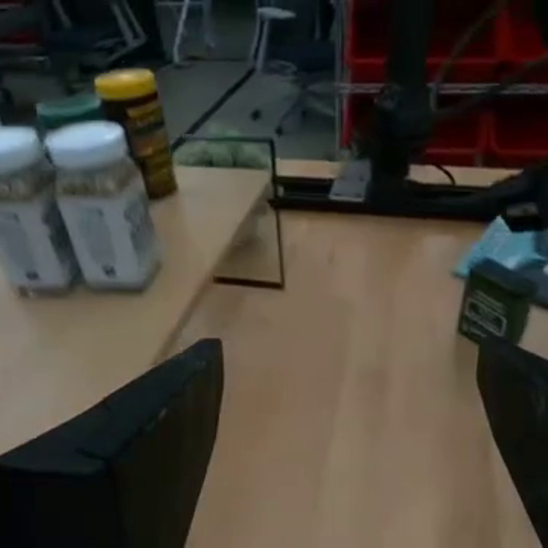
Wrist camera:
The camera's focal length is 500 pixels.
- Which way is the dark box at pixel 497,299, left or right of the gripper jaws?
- right
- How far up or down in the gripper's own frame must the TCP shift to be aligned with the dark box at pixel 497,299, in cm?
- 11.4 cm down
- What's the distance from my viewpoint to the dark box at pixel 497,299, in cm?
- 44.8 cm
